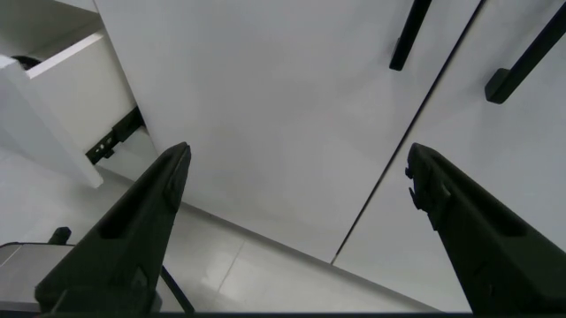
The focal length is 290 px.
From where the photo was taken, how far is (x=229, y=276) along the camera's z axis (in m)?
0.67

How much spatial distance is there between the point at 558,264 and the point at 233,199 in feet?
1.83

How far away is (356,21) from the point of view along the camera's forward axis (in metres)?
0.25

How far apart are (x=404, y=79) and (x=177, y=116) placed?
333 mm

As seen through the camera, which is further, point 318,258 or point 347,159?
point 318,258

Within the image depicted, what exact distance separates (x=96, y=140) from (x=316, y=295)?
535 millimetres

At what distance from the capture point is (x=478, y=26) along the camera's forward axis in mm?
217

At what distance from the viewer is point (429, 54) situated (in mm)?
244

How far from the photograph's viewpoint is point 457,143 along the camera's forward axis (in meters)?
0.30

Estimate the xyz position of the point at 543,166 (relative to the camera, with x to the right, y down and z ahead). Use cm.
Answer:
(25.9, 0.7, 28.2)

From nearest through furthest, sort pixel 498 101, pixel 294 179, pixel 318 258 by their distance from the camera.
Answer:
pixel 498 101
pixel 294 179
pixel 318 258

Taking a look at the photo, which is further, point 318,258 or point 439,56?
point 318,258

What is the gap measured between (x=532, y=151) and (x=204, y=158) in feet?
1.48

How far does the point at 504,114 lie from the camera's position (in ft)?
0.85

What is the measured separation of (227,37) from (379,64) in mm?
159

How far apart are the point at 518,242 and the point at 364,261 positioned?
52.3 centimetres

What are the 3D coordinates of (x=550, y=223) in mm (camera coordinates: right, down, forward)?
(312, 75, 330)

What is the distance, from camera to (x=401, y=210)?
410mm

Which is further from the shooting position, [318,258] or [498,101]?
[318,258]

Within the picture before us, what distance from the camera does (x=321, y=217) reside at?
508mm

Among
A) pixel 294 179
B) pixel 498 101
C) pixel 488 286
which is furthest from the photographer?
pixel 294 179

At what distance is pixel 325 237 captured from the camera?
1.803 ft

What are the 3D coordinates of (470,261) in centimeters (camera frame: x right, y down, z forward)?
(5.5, 3.0, 8.3)
